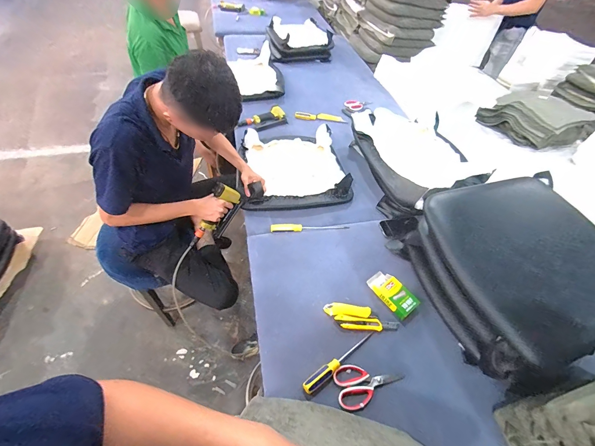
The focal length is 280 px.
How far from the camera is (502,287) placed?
2.363 feet

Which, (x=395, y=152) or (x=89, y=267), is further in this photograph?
(x=89, y=267)

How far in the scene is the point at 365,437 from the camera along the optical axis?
1.864ft

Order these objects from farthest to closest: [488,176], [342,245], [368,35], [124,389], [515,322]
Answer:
[368,35], [488,176], [342,245], [515,322], [124,389]

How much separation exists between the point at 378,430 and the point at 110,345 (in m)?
1.53

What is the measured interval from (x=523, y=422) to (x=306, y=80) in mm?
1974

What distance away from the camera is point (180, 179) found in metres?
1.03

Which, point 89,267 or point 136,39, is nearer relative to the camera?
point 136,39

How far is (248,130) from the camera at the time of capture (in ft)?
4.31

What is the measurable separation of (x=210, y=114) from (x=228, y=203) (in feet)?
1.28

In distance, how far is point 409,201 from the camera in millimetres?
1094

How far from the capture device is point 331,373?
76.7cm

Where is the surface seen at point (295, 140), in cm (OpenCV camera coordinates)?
(-1.0, -41.3, 141.1)

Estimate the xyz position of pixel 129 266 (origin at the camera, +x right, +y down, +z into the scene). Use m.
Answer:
(-0.654, 0.171, 1.095)

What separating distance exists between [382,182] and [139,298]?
1.43m

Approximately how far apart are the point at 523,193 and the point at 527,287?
31.2 centimetres

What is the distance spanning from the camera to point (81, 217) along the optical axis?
2.14 metres

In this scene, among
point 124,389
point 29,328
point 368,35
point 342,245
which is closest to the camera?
point 124,389

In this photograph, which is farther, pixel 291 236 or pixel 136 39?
pixel 136 39

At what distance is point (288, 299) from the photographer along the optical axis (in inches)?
34.52

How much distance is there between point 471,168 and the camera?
1.23m

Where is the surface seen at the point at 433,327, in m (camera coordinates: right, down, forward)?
(0.425, 0.327, 0.882)

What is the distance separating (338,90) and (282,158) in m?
0.89
